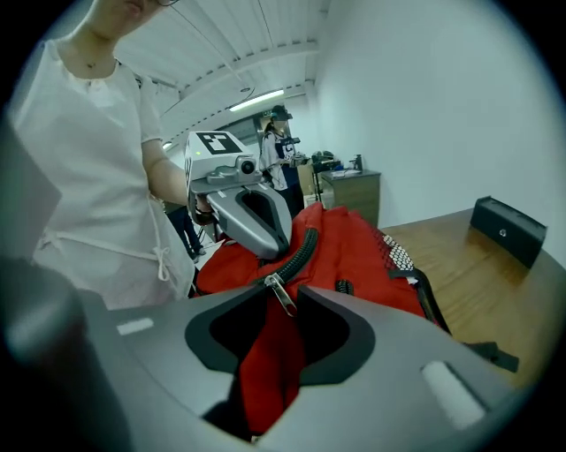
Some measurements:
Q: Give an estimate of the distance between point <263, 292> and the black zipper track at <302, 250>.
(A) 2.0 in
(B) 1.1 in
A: (A)
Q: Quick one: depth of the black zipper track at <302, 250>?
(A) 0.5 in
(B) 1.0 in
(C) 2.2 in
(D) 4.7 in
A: (D)
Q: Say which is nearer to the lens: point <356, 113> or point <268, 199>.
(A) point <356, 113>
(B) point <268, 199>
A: (B)
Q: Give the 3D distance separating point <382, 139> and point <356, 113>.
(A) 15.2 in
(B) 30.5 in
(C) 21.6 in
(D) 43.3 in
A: (C)
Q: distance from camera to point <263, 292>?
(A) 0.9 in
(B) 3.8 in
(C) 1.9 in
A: (B)
